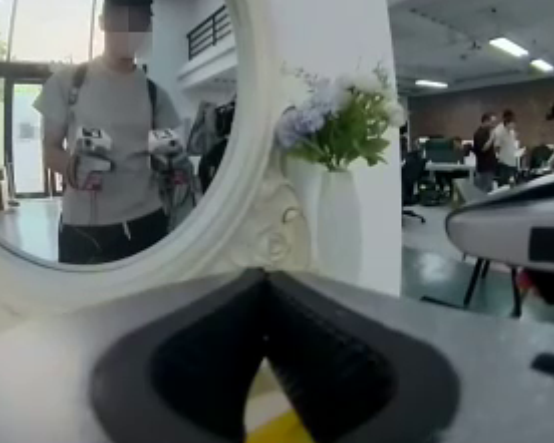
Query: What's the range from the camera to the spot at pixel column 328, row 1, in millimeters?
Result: 486 mm
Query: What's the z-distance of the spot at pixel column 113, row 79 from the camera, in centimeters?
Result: 34.8 cm
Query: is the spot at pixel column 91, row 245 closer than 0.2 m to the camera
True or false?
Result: false
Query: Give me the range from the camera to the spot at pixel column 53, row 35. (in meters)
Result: 0.287 m
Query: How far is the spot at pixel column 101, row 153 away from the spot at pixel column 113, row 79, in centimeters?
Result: 10.4 cm
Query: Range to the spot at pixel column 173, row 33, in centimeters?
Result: 37.1 cm
